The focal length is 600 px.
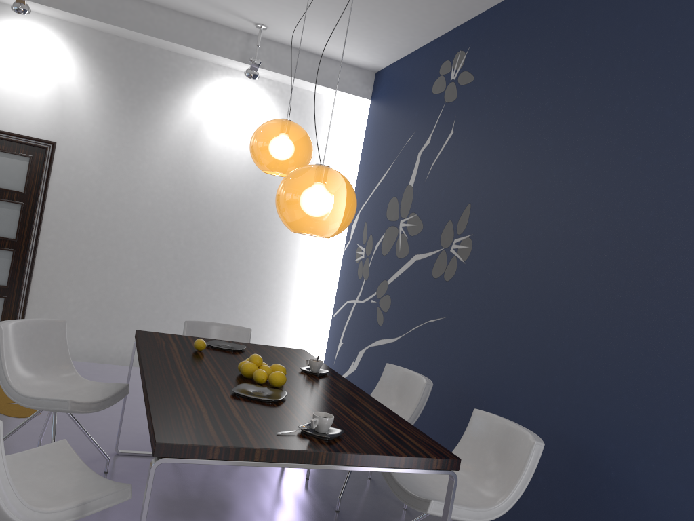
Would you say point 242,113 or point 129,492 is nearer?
point 129,492

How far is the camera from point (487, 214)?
13.4 ft

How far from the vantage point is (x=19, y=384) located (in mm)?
3147

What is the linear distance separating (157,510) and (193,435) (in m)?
1.40

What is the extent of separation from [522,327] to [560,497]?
95 cm

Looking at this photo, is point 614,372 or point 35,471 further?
point 614,372

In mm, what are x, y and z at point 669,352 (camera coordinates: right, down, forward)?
(1410, 401, 2624)

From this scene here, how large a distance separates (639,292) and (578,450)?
0.85 meters

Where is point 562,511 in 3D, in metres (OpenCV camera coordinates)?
(1.09, 1.27, 3.04)

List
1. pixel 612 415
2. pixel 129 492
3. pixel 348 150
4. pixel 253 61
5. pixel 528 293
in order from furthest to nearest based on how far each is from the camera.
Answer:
1. pixel 348 150
2. pixel 253 61
3. pixel 528 293
4. pixel 612 415
5. pixel 129 492

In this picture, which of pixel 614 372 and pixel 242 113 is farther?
pixel 242 113

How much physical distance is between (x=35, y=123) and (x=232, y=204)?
1.98 m

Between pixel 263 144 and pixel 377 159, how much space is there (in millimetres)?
2936

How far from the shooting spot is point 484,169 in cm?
422

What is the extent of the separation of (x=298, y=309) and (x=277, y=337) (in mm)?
382

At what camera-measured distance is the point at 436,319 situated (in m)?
4.49

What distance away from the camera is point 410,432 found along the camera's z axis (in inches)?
99.4

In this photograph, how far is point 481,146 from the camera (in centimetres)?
431

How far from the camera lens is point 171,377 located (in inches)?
107

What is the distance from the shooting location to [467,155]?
446 cm

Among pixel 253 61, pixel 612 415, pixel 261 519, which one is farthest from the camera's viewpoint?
pixel 253 61

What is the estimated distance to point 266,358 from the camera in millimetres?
3601

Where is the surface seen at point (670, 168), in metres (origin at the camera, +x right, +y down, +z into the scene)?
(1.50, -0.42, 2.78)
